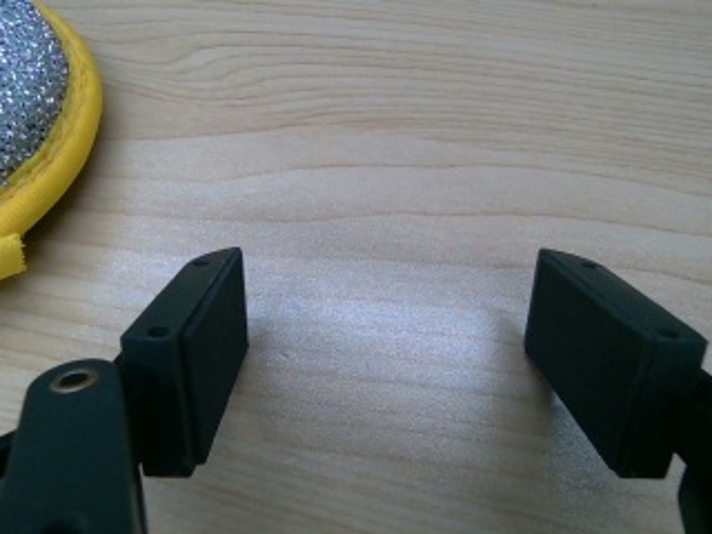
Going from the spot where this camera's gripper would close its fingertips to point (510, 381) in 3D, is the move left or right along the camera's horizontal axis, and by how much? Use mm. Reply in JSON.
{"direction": "right", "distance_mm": 26}

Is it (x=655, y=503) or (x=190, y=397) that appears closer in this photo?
(x=190, y=397)

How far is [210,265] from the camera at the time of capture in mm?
85

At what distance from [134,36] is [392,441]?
0.486ft

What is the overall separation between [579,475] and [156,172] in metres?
0.124

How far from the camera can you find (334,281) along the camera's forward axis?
0.116m

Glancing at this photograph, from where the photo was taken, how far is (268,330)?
0.110m

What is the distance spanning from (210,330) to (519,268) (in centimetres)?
7.7

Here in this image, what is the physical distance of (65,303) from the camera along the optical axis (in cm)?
11.1

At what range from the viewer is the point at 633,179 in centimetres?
13.1

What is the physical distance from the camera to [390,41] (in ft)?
0.512

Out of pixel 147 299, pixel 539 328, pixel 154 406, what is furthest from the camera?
pixel 147 299

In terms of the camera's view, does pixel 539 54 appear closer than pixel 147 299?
No

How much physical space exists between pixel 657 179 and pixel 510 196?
41 millimetres

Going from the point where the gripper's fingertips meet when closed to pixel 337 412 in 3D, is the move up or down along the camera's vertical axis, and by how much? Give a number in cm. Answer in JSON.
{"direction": "down", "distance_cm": 2.4}

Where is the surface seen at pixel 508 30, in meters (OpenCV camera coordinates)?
(0.050, -0.078, 0.159)

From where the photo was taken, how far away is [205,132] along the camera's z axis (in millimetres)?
137

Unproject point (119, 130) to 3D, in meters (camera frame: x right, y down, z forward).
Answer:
(-0.068, -0.039, 0.137)

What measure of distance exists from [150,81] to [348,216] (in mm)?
79

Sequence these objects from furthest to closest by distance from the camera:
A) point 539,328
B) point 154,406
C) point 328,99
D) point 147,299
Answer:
point 328,99 → point 147,299 → point 539,328 → point 154,406

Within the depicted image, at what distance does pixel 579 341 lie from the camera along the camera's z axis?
7.8cm

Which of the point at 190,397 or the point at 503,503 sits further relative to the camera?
the point at 503,503

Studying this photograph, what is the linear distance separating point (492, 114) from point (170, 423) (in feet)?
0.393

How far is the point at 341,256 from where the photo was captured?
119mm

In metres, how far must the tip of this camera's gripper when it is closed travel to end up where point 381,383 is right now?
0.020

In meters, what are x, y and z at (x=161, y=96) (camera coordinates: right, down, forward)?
(-0.058, -0.051, 0.143)

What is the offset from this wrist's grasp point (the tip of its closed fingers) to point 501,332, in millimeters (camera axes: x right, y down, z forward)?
(26, 8, -2)
